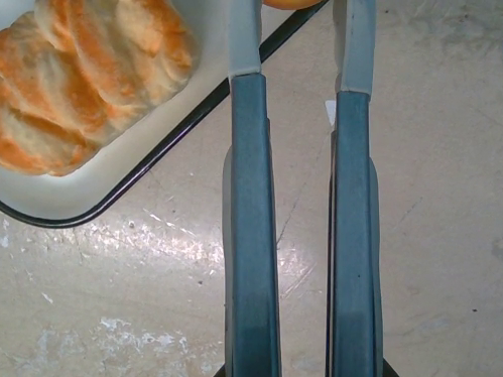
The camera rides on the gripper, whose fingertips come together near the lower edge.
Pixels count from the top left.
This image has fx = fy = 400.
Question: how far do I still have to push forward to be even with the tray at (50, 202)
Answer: 14.1 cm.

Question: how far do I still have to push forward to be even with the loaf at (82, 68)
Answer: 10.8 cm.

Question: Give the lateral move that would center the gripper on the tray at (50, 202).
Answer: 15.0 cm left.

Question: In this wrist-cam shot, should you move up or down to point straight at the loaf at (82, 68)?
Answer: Up.

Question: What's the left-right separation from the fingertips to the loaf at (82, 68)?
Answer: 9.5 cm left.

